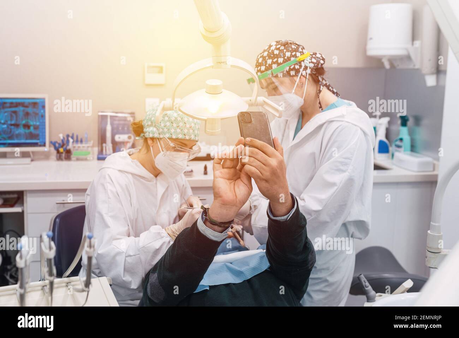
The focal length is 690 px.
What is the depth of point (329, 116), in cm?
243.9
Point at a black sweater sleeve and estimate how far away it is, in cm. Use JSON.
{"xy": [291, 251], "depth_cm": 204.0}
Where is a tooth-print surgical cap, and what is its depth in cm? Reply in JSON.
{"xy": [287, 54], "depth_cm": 234.2}
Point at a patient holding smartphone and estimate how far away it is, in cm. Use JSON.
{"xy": [244, 266], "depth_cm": 214.1}
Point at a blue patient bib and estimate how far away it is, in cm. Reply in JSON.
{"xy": [234, 267], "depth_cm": 212.5}
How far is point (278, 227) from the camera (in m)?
1.98
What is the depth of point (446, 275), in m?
1.30
